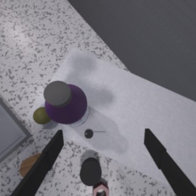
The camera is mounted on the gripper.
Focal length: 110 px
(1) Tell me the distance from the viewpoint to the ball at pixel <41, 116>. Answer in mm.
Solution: 233 mm.
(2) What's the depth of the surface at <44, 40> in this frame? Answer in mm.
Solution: 337 mm.
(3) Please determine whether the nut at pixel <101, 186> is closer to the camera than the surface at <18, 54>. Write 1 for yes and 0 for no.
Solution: 1
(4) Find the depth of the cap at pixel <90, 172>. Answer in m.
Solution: 0.216 m.
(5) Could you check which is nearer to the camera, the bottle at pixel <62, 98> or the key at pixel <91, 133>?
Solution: The bottle.
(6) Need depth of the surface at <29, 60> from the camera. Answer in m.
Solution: 0.314 m.
